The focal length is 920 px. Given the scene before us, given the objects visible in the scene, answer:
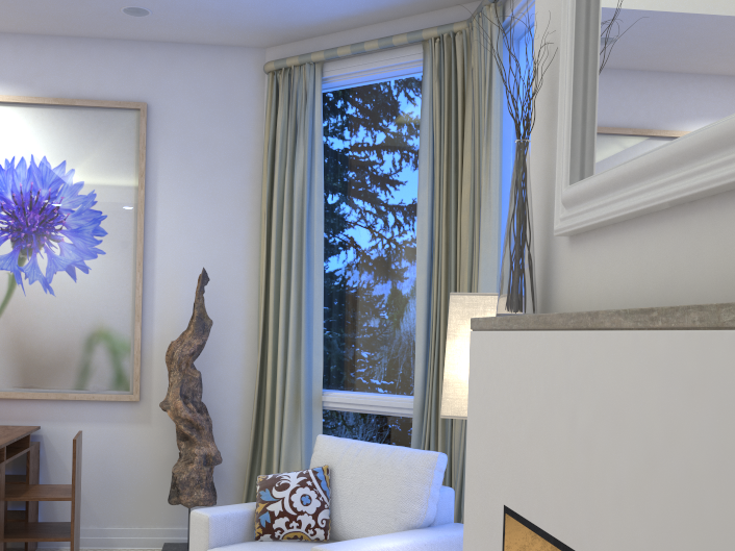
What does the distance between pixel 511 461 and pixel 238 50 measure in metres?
3.44

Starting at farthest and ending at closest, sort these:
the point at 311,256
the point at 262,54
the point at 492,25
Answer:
1. the point at 262,54
2. the point at 311,256
3. the point at 492,25

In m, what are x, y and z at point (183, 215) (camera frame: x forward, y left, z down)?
(4.57, 0.91, -0.30)

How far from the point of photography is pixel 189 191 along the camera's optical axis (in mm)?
4578

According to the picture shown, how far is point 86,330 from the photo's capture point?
446 centimetres

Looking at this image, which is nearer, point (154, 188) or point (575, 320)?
point (575, 320)

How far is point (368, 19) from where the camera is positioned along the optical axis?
4.24 metres

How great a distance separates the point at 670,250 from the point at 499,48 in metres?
2.43

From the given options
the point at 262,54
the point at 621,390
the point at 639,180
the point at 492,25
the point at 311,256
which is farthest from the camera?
the point at 262,54

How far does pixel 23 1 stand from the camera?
4.08m

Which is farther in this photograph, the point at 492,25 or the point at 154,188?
the point at 154,188

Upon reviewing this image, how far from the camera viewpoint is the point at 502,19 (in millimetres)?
3611

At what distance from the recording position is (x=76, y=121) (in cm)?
451

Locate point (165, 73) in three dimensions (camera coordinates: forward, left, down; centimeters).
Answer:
(460, 100, -99)

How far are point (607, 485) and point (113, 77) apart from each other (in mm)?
3875

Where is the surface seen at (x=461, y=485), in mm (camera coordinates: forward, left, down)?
(3698, -382, 851)

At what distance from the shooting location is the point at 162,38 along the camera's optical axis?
179 inches

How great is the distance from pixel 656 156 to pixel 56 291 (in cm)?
369

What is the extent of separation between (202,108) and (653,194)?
141 inches

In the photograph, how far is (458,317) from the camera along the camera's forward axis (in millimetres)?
2345

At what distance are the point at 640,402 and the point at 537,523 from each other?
436 mm

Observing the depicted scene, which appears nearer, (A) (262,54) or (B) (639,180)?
(B) (639,180)

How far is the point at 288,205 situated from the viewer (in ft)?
14.5
